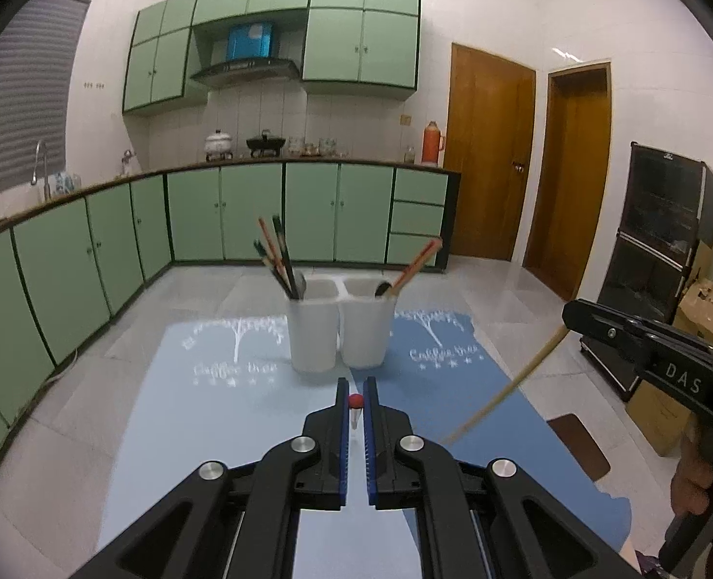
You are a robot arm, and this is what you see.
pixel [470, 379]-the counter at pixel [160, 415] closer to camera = the counter at pixel [160, 415]
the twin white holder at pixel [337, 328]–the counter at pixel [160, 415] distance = 278 millimetres
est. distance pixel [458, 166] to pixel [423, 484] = 2728 millimetres
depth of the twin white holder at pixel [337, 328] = 408 millimetres
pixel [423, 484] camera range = 60 millimetres
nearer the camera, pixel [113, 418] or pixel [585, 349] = pixel [113, 418]
